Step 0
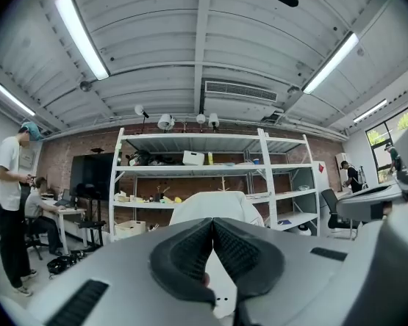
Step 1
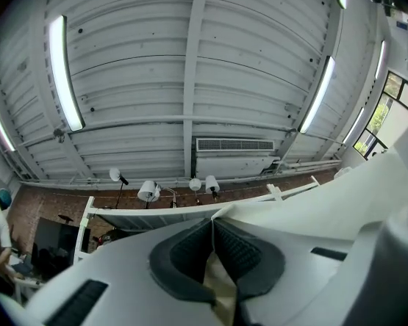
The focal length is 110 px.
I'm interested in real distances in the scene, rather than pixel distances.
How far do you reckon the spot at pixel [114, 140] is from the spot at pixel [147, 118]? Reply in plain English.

I get 0.78 m.

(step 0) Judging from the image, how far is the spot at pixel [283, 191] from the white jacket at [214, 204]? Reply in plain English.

It comes to 2.09 m.

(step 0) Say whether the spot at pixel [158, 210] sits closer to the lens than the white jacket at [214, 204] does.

No

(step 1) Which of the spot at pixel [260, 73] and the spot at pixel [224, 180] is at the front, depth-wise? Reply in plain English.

The closer one is the spot at pixel [260, 73].

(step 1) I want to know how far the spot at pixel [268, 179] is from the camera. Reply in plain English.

2.07 m.

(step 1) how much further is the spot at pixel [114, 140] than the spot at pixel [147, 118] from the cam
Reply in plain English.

About 0.30 m further away.

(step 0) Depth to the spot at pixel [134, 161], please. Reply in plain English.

1.26 m, roughly.

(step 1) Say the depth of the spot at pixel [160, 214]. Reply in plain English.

0.84 m, roughly.

